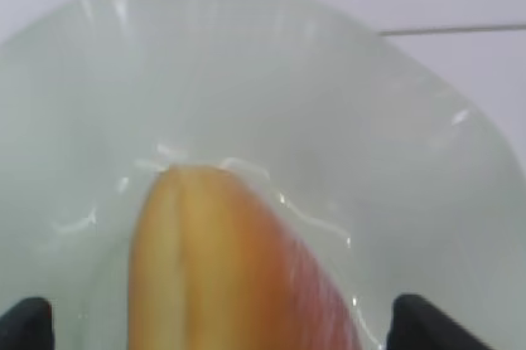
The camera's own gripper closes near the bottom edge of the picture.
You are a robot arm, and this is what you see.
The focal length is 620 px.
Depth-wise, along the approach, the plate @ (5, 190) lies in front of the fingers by 10.4 centimeters.
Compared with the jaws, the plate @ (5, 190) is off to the left.
